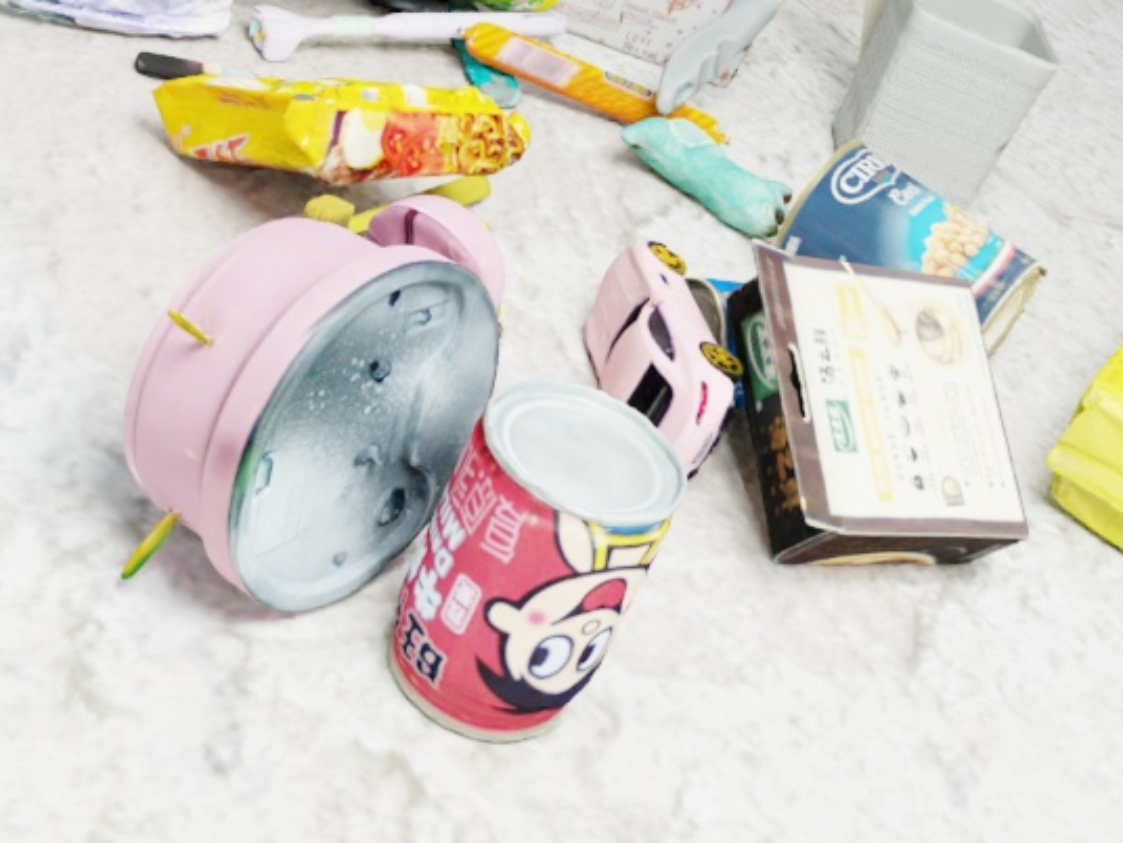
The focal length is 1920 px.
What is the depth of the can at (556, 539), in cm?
58.7
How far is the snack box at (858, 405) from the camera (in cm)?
75.6
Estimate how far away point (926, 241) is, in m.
0.89
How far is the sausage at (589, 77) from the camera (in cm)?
100.7
